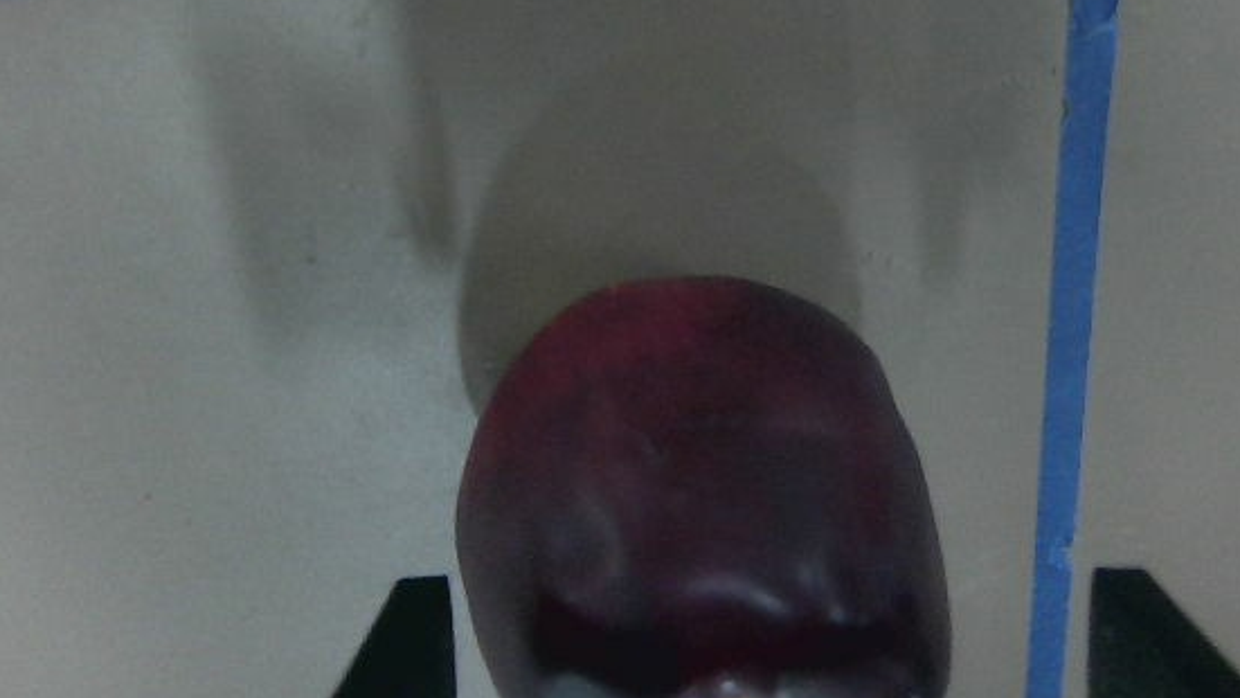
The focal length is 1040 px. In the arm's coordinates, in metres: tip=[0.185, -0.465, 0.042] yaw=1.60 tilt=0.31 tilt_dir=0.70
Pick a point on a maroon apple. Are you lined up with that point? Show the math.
Maroon apple: pixel (701, 555)
Spot straight below the gripper: (764, 594)
Gap right in the image ≈ -0.012 m
Gap up in the image ≈ 0.022 m
Image right, in the arm's axes = (cos(yaw), sin(yaw)) = (cos(1.60), sin(1.60)) = (-0.029, 1.000)
Image up, in the arm's axes = (-sin(yaw), cos(yaw)) = (-1.000, -0.029)
Move = gap right · image right + gap up · image up = -0.012 · (-0.029, 1.000) + 0.022 · (-1.000, -0.029) = (-0.022, -0.013) m
Goal = tip + move = (0.185, -0.465) + (-0.022, -0.013) = (0.163, -0.478) m
Length of the move = √((-0.022)² + (-0.013)²) = 0.026 m
Lined up (within 0.02 m)? 0.026 ≥ 0.02, so no
